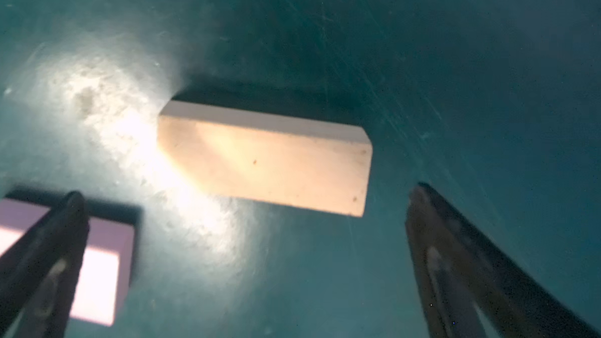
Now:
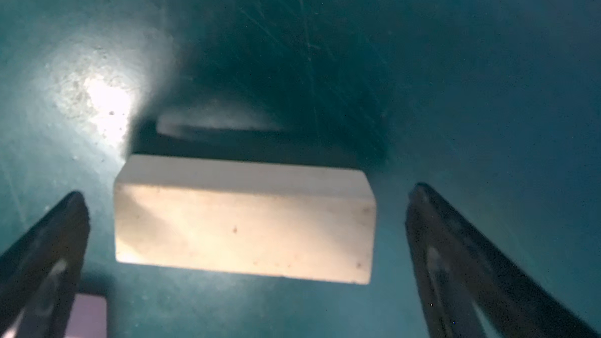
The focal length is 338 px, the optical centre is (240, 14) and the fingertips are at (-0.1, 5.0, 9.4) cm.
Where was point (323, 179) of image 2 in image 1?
[329, 128]
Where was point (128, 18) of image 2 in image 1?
out of view
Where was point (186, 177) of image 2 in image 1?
[217, 116]
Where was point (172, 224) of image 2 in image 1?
[203, 153]
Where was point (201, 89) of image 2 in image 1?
[232, 48]
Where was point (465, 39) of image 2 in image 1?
[451, 22]
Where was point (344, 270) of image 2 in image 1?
[342, 202]
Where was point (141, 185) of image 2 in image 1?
[180, 118]
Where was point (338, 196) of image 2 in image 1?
[341, 140]
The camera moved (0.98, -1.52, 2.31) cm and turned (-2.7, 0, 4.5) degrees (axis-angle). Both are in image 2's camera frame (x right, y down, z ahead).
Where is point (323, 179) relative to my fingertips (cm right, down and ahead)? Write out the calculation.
Match in image 1: (329, 128)
Lens distortion: small
Without the rotation = (329, 128) rotated by (2.7, 0, -4.5) degrees = (336, 103)
Parallax in y = 103 - 179 = -76 px
Pixels from centre = 103 - 14 = 89 px
Depth = (focal length * move down - pixels from centre * move ahead) / parallax = (338 * (-1.52) - 89 * 2.31) / (-76) = (-513.76 - 205.59) / (-76) = -719.35 / (-76) = 9.5 cm
Right of the camera ≈ 2.3 cm
Down from the camera ≈ 4.4 cm
Offset = (right, down, depth) - fingertips = (2.3, 4.4, 9.5) - (-0.1, 5.0, 9.4) = (2.4, -0.6, 0.1) cm
Would closing now pinch that exact spot? maybe
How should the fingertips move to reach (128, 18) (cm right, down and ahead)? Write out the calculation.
Match in image 1: out of view, so can't triangulate
Estimated depth ≈ 10.1 cm
Right of the camera = (x - centre x) * depth / focal length = (128 - 240) * 10.1 / 338 = -3.3 cm
Down from the camera = (y - centre y) * depth / focal length = (18 - 14) * 10.1 / 338 = 0.1 cm
Offset = (right, down, depth) - fingertips = (-3.3, 0.1, 10.1) - (-0.1, 5.0, 9.4) = (-3.2, -4.9, 0.7) cm
Would closing now pinch that exact spot? no
